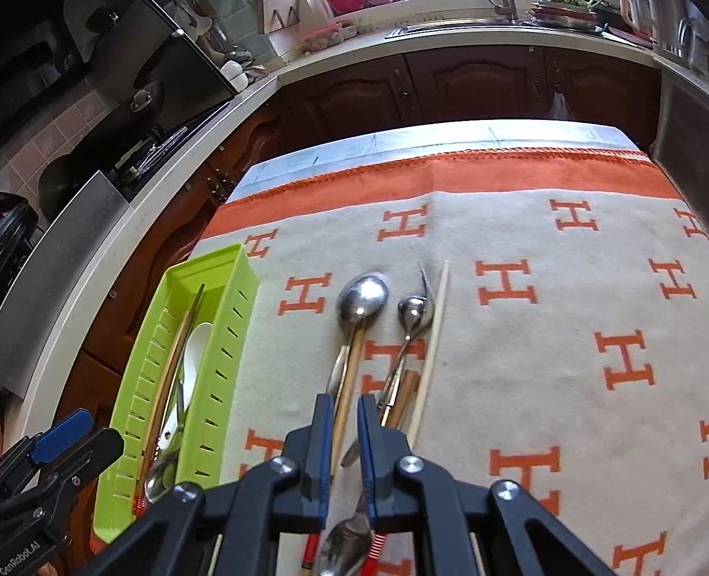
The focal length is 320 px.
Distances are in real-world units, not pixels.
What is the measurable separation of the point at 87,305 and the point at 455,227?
0.438 m

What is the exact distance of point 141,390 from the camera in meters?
0.243

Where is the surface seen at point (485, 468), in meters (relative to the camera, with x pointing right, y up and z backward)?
(0.078, -0.103, -0.150)

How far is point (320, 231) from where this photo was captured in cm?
33.2

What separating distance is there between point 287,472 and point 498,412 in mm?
147

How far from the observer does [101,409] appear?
12.11 inches

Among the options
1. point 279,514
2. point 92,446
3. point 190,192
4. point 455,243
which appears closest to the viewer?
point 279,514

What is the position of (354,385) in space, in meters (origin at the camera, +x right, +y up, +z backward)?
(0.000, -0.068, -0.212)

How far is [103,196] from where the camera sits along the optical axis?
0.359 m

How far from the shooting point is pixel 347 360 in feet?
0.728

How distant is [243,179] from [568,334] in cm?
53.2

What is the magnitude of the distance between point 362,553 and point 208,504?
12.5cm

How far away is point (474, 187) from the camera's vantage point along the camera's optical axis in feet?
0.992

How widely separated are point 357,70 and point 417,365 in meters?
0.784

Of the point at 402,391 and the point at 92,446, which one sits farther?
the point at 402,391

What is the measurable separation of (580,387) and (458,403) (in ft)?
0.280

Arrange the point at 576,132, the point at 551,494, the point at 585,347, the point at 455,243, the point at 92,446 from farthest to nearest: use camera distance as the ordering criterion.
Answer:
the point at 576,132 → the point at 455,243 → the point at 585,347 → the point at 551,494 → the point at 92,446

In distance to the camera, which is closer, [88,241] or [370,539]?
[370,539]

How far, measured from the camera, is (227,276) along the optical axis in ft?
1.038

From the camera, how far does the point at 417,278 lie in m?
0.253

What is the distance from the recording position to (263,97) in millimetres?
658

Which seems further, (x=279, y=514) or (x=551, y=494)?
(x=551, y=494)

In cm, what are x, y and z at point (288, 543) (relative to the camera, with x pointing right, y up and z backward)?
(-4.2, -16.3, -15.0)
